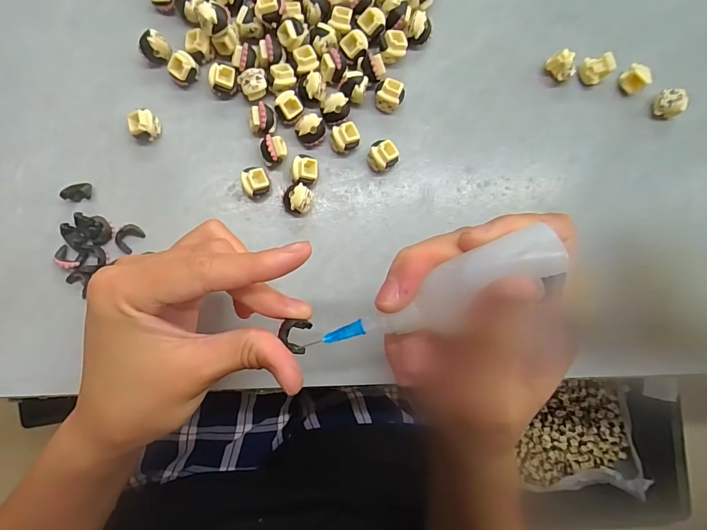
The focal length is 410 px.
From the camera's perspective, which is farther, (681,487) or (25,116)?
(681,487)

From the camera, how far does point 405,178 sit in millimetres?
243

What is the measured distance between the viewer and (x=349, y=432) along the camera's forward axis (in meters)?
0.376

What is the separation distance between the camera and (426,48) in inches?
9.79

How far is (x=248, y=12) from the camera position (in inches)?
8.75

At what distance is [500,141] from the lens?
251 millimetres

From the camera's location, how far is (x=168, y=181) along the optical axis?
0.743ft

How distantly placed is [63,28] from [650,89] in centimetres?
35.2

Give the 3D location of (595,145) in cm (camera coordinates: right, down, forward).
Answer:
(14.4, -7.2, 26.0)

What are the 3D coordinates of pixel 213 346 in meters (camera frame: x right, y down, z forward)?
(-0.060, 0.034, 0.167)

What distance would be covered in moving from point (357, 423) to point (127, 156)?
294 millimetres

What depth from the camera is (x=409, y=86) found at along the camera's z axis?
24.6cm

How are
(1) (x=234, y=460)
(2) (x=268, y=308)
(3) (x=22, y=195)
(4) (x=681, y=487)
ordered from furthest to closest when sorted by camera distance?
(4) (x=681, y=487), (1) (x=234, y=460), (3) (x=22, y=195), (2) (x=268, y=308)

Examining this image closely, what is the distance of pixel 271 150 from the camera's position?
0.220m

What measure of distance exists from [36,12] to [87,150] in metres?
0.088

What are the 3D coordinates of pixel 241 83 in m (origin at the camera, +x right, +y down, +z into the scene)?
(-0.063, -0.101, 0.222)

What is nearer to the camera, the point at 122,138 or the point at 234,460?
the point at 122,138

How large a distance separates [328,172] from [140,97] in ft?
0.390

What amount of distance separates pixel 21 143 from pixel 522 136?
0.295 metres

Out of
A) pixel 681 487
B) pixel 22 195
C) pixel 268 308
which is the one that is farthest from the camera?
pixel 681 487

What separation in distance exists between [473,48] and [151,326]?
23.9 centimetres

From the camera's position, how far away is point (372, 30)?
23.3cm
